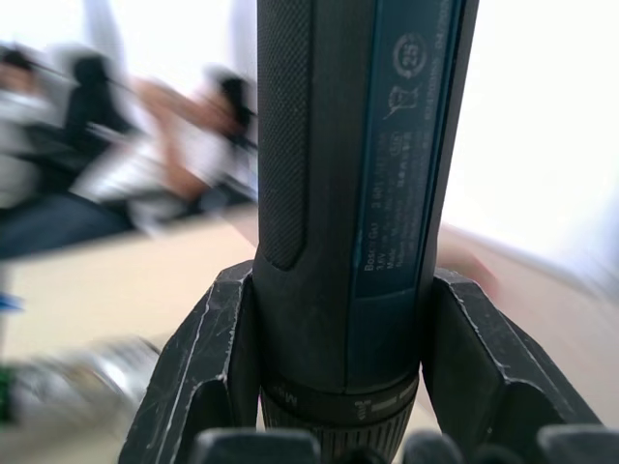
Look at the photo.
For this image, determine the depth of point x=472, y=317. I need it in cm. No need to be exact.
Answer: about 7 cm
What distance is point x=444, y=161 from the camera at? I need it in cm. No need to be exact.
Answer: about 6 cm
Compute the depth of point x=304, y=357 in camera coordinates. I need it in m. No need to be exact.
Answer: about 0.07 m
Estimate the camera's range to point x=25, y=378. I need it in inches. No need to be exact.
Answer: about 12 in
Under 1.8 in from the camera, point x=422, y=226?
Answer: no
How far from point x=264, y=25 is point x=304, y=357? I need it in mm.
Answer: about 58 mm
